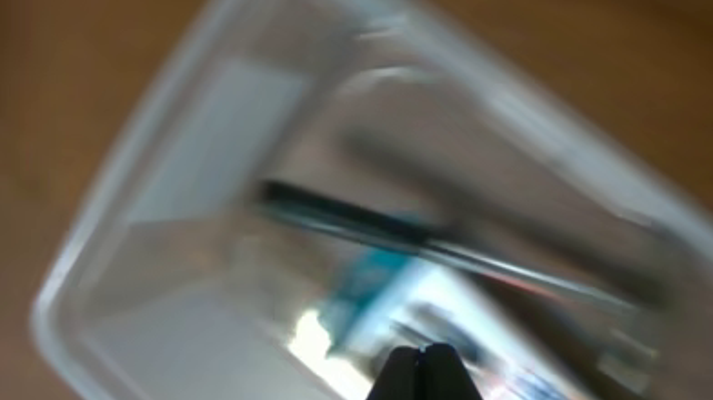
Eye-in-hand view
point (x=95, y=326) depth from viewpoint	36.4 centimetres.
greater camera distance (point (x=708, y=179), point (x=388, y=191))	Point (x=388, y=191).
distance from camera to point (x=393, y=313)	29.9 centimetres.
dist point (x=388, y=191) to point (x=455, y=399)	22.7 centimetres.
